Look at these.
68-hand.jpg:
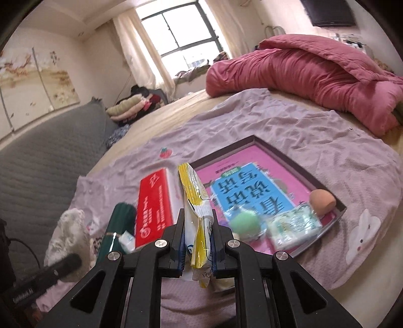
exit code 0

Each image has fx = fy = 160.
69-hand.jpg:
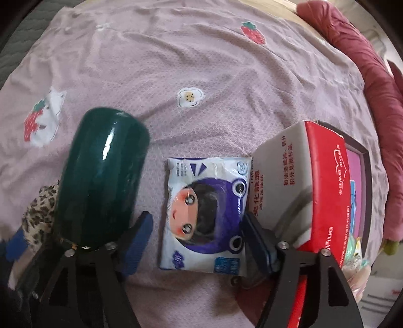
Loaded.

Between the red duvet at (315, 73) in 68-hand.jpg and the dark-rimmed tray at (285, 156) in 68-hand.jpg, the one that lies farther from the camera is the red duvet.
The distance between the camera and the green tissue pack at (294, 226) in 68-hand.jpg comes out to 18 centimeters.
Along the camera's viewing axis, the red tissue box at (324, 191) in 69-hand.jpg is 7 centimeters out.
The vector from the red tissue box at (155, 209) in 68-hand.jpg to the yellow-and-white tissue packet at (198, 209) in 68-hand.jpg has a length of 16 centimeters.
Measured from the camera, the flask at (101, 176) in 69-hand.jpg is 8 centimeters away.
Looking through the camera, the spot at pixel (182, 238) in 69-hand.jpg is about 12 centimeters away.
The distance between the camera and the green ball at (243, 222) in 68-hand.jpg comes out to 20 centimeters.
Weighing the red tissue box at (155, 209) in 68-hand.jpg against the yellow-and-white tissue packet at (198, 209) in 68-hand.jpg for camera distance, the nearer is the yellow-and-white tissue packet.
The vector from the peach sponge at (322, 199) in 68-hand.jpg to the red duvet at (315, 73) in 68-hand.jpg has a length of 53 centimeters.
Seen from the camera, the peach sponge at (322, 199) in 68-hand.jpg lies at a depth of 17 centimeters.
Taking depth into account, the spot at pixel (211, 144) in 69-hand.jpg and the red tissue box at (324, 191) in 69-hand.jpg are 11 centimeters apart.
